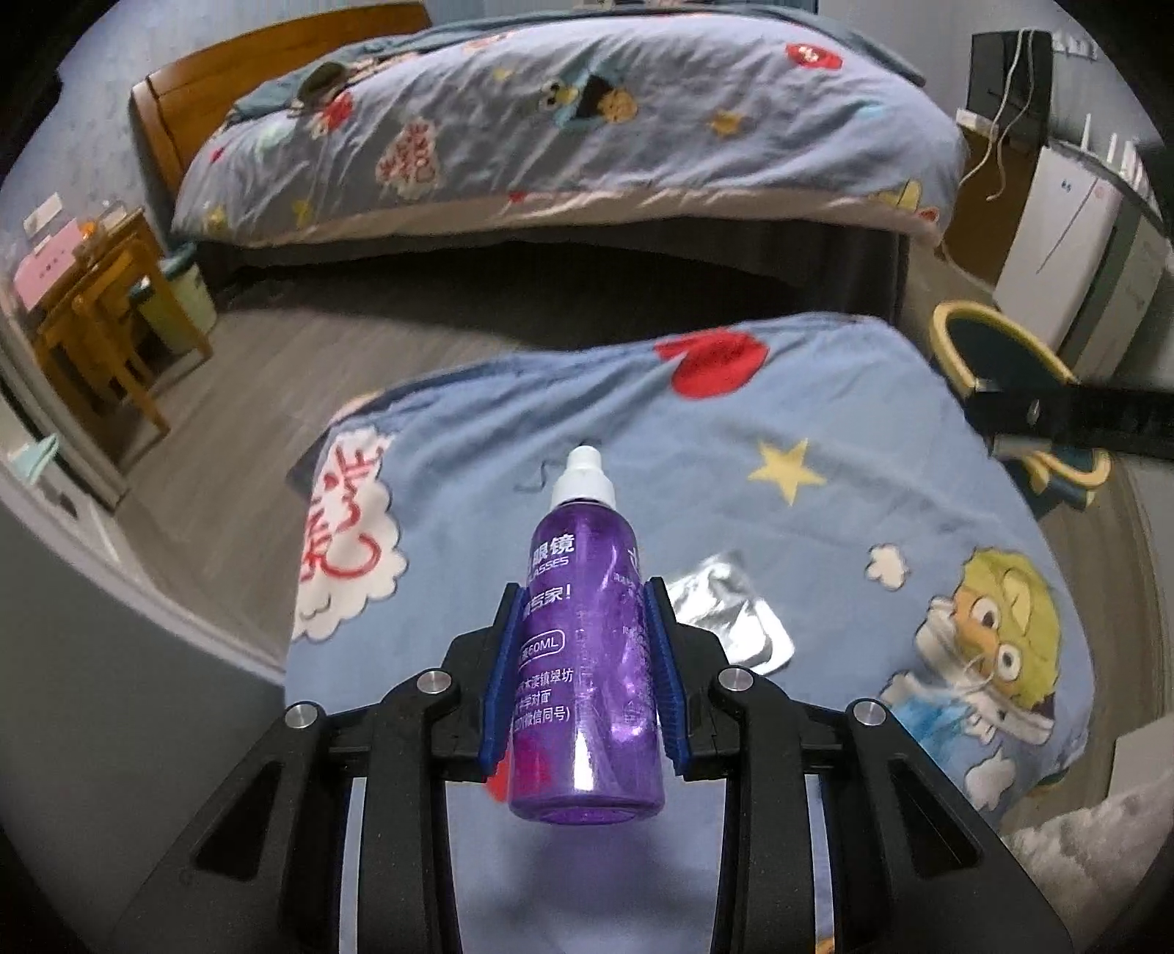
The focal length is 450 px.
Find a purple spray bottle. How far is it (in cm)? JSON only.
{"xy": [585, 713], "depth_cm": 7.8}
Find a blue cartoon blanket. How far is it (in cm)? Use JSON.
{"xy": [805, 445], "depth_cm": 27.9}
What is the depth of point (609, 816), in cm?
7.1
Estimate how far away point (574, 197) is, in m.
0.538
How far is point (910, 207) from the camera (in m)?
0.303
